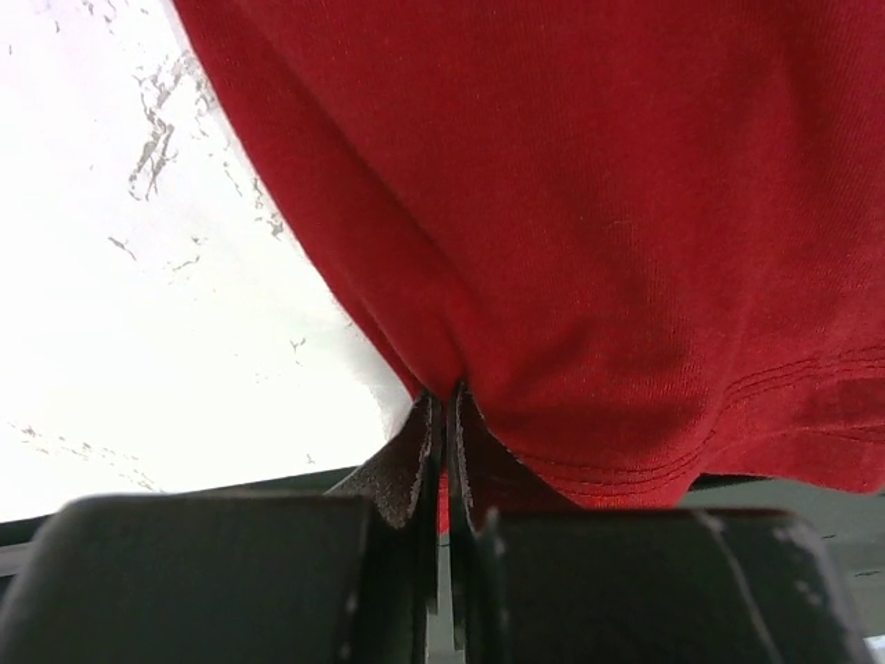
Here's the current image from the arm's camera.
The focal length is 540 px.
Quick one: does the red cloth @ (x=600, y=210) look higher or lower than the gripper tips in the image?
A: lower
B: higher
B: higher
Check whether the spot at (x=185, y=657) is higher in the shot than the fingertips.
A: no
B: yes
A: no
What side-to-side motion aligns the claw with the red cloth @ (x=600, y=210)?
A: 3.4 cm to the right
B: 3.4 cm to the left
A: 3.4 cm to the right
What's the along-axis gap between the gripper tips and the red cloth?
1.4 cm
